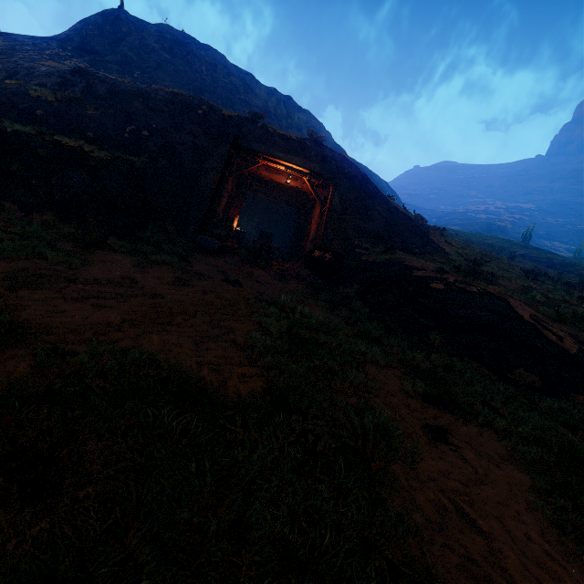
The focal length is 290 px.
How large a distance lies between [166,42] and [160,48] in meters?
1.53

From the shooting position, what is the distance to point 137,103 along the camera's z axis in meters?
16.5

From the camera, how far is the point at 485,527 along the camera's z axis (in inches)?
88.2

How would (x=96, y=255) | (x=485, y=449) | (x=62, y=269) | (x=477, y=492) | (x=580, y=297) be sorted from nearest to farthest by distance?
(x=477, y=492)
(x=485, y=449)
(x=62, y=269)
(x=96, y=255)
(x=580, y=297)

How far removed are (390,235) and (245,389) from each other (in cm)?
1472

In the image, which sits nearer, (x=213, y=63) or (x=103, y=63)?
(x=103, y=63)

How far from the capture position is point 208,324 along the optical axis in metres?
4.96

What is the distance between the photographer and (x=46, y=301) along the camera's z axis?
3893mm

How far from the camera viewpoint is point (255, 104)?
40188 mm

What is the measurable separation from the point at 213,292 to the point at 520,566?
6404 mm

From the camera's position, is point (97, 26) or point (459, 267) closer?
point (459, 267)

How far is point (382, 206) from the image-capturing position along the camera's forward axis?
55.9 feet

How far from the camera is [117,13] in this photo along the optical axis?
33781 mm

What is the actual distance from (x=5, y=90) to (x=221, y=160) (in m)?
10.2

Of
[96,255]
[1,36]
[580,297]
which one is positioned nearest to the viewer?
[96,255]

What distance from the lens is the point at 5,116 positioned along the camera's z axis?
1228cm

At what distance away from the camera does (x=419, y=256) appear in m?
15.0

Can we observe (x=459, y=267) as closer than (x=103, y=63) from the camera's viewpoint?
Yes

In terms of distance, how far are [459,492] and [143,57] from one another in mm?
45088

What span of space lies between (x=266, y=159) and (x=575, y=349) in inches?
485

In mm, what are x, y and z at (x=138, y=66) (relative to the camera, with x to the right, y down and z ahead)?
(-16636, -24436, 31594)

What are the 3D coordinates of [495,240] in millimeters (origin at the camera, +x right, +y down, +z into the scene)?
(34505, -8762, 49625)

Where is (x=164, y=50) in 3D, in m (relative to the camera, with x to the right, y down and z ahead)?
(-14.82, -28.10, 34.00)
